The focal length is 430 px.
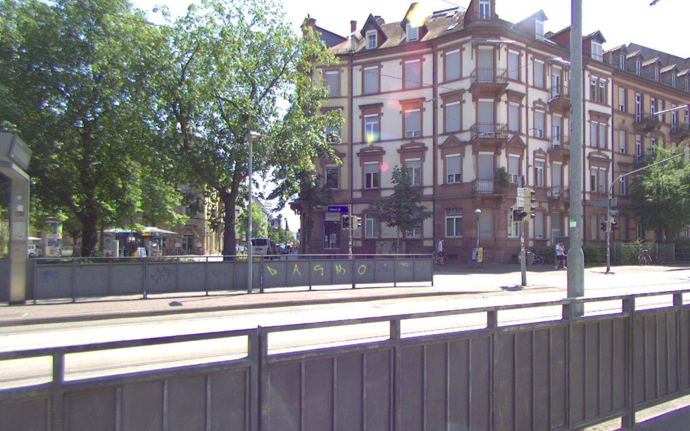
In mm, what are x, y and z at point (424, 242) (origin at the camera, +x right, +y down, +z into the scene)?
(5930, 1950, 31911)

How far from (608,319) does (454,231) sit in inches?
922

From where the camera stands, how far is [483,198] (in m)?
29.8

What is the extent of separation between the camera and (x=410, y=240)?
106ft

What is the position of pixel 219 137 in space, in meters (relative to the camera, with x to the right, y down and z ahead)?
(-6.44, -3.86, 22.75)

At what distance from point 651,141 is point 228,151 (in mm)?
39877

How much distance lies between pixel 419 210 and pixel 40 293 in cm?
2573

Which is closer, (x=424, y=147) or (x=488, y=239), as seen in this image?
(x=488, y=239)

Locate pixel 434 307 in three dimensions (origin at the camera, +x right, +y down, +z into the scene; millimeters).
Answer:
(2015, 1992, 9550)

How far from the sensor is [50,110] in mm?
16563

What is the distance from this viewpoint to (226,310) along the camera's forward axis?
9082 mm

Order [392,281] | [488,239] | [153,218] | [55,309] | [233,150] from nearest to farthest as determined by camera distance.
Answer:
[55,309] < [392,281] < [233,150] < [488,239] < [153,218]

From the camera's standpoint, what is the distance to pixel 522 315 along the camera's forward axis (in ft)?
27.5

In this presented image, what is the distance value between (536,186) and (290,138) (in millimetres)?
22634

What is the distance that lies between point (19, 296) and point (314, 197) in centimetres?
2290

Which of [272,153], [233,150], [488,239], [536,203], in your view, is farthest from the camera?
[536,203]

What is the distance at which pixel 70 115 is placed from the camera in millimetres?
17674

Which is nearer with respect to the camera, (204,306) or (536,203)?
(204,306)

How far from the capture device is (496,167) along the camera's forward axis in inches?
1143

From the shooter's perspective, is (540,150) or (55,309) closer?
(55,309)

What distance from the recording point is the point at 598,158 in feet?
117

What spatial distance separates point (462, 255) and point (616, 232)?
55.5ft

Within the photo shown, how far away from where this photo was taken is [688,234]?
40335 millimetres
